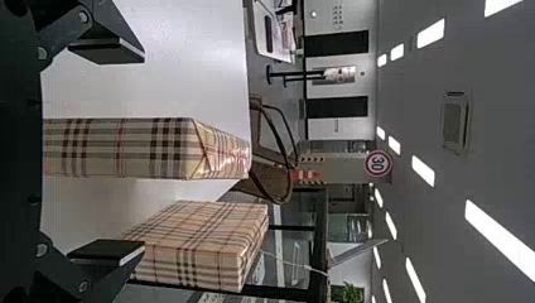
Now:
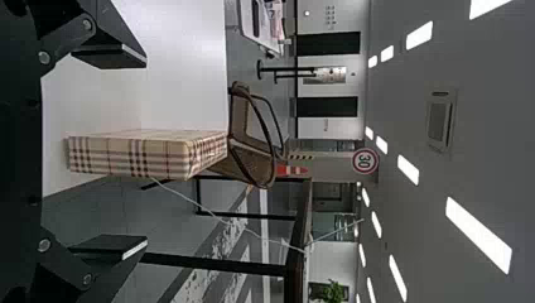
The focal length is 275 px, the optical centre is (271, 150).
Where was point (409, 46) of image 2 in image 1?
[420, 44]
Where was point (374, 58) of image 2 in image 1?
[383, 57]
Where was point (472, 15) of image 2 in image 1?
[488, 12]
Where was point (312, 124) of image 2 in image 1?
[322, 125]
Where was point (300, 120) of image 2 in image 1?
[310, 122]
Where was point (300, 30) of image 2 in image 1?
[308, 31]
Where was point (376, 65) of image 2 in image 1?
[386, 63]
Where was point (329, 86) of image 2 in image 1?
[339, 86]
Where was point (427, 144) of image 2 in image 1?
[442, 145]
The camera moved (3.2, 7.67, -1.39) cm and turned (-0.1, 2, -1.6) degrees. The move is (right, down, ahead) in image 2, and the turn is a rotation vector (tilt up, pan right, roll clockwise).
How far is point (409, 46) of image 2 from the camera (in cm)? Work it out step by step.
Match in image 1: (420, 44)
Lens distortion: small
With the camera's turn undone = (420, 44) rotated by (0.1, -2, 1.6) degrees = (411, 49)
Parallax in y = 49 - 46 = 3 px, too small to triangulate
Depth ≈ 514.5 cm
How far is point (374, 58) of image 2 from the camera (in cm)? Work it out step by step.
Match in image 1: (383, 57)
Lens distortion: small
With the camera's turn undone = (383, 57) rotated by (0.1, -2, 1.6) degrees = (375, 61)
Parallax in y = 61 - 58 = 3 px, too small to triangulate
Depth ≈ 833.6 cm
